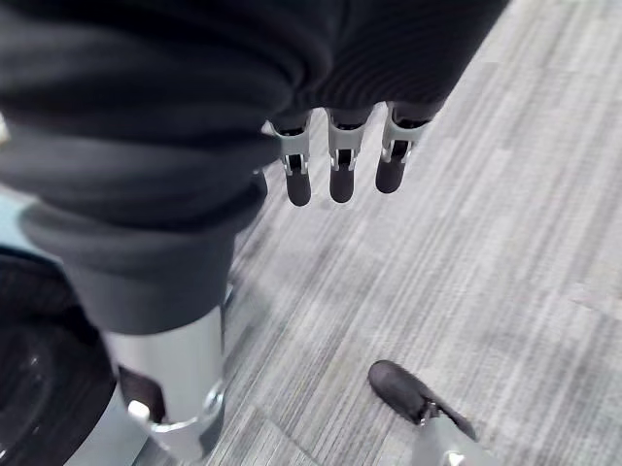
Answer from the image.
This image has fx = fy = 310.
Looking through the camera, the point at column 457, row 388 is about 490 mm away.
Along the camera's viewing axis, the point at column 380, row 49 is 69 mm out.
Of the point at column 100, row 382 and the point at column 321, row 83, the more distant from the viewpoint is the point at column 100, row 382.
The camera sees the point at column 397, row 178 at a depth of 168 mm.
